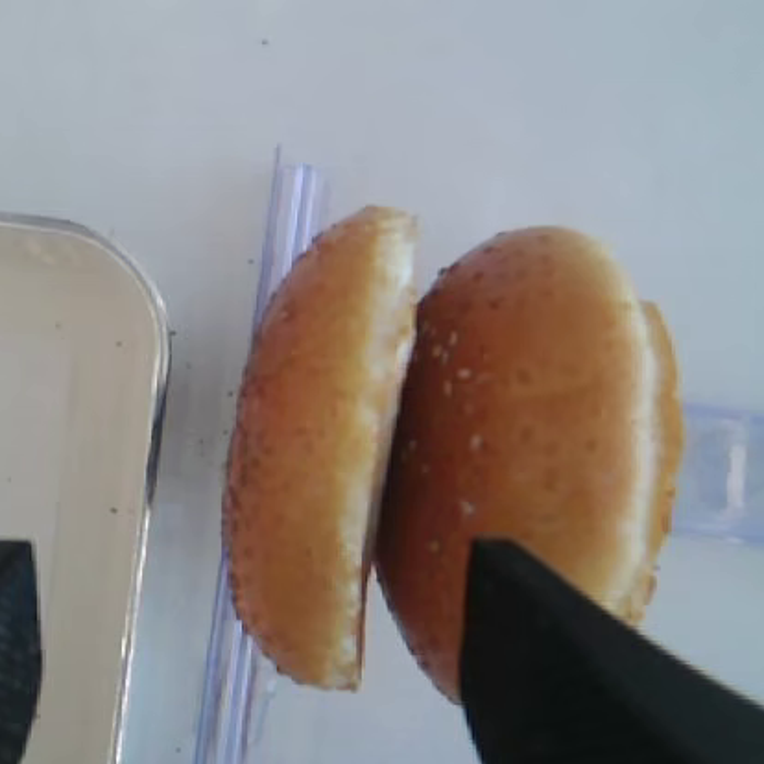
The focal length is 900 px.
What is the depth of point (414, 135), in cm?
22.7
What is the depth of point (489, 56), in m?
0.223
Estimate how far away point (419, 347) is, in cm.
16.5
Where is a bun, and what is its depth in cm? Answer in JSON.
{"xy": [323, 377], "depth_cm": 13.6}
